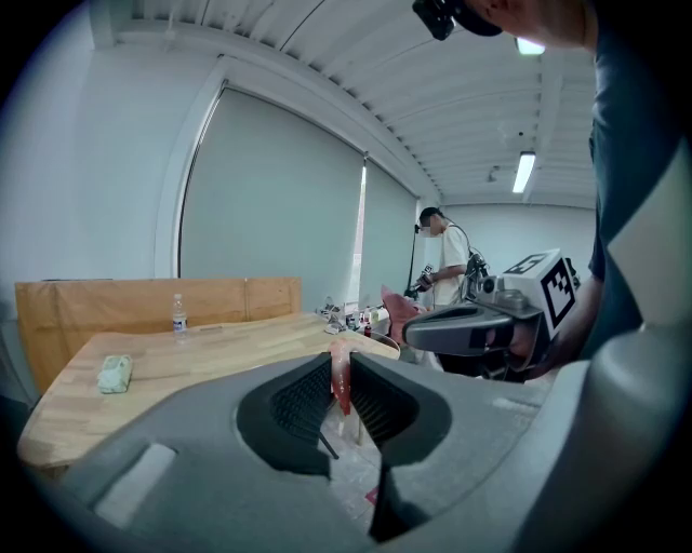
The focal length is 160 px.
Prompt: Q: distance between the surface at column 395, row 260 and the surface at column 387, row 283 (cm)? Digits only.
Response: 44

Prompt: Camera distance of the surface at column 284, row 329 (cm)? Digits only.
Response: 88

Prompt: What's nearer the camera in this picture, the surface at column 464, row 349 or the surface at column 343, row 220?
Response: surface at column 464, row 349

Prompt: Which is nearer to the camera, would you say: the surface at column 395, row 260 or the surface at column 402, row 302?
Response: surface at column 402, row 302

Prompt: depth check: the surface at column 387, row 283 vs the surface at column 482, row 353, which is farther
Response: surface at column 387, row 283

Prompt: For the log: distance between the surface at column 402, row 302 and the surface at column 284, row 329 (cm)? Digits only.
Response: 116

